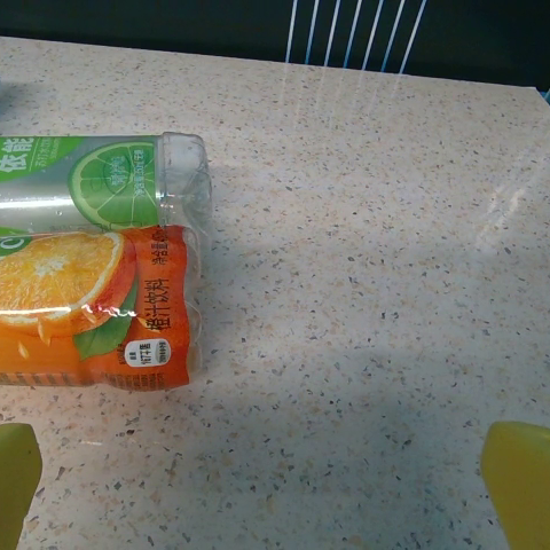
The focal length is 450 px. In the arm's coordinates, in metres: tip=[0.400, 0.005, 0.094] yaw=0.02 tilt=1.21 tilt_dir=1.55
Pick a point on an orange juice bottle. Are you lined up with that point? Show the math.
Orange juice bottle: pixel (34, 311)
Going straight down, the gripper lands at: (234, 542)
Gap right in the picture: about -0.068 m
Gap up in the picture: about 0.051 m
Picture right, in the arm's axes = (cos(yaw), sin(yaw)) = (cos(0.02), sin(0.02)) = (1.000, 0.020)
Picture up, in the arm's axes = (-sin(yaw), cos(yaw)) = (-0.020, 1.000)
Move = gap right * picture right + gap up * picture up = -0.068 * (1.000, 0.020) + 0.051 * (-0.020, 1.000) = (-0.069, 0.050) m
New position = tip + move = (0.400, 0.005) + (-0.069, 0.050) = (0.331, 0.055) m
Distance to move = sqrt((-0.069)^2 + 0.050^2) = 0.085 m
Lined up (within 0.02 m)? 0.085 >= 0.02, so no
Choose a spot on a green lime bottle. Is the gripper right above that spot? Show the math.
Green lime bottle: pixel (80, 185)
Going straight down, the gripper lands at: (234, 542)
Gap right in the picture: about -0.071 m
Gap up in the picture: about 0.116 m
Picture right, in the arm's axes = (cos(yaw), sin(yaw)) = (cos(0.02), sin(0.02)) = (1.000, 0.020)
Picture up, in the arm's axes = (-sin(yaw), cos(yaw)) = (-0.020, 1.000)
Move = gap right * picture right + gap up * picture up = -0.071 * (1.000, 0.020) + 0.116 * (-0.020, 1.000) = (-0.073, 0.115) m
New position = tip + move = (0.400, 0.005) + (-0.073, 0.115) = (0.327, 0.120) m
Distance to move = sqrt((-0.073)^2 + 0.115^2) = 0.136 m
Lined up (within 0.02 m)? 0.136 >= 0.02, so no
